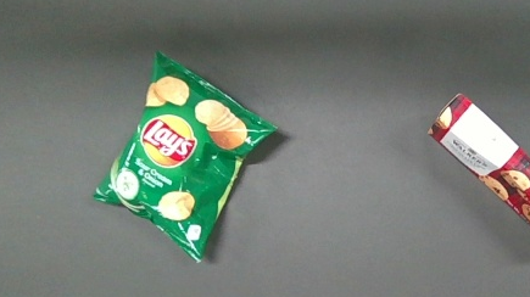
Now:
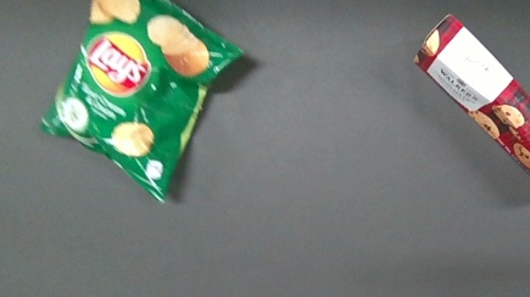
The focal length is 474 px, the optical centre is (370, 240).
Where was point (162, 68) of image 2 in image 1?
[206, 143]
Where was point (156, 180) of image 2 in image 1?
[194, 242]
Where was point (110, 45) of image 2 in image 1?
[162, 125]
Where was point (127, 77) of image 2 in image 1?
[175, 151]
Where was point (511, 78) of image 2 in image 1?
[516, 147]
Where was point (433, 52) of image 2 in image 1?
[446, 126]
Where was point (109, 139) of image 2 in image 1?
[155, 206]
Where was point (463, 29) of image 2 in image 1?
[472, 106]
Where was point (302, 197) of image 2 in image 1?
[327, 256]
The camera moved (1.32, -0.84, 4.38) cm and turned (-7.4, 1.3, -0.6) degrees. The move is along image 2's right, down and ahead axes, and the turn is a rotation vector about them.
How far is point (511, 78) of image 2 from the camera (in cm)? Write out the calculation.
In image 1: (516, 147)
Lens distortion: small
Corrected for the turn = (516, 147) rotated by (7.4, -1.3, 0.6) degrees = (510, 84)
Parallax in y = 84 - 78 = 6 px, too small to triangulate
Depth ≈ 47.2 cm
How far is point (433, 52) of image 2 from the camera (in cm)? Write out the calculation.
In image 1: (446, 126)
Lens distortion: small
Corrected for the turn = (446, 126) rotated by (7.4, -1.3, 0.6) degrees = (439, 60)
Parallax in y = 60 - 52 = 8 px, too small to triangulate
Depth ≈ 47.5 cm
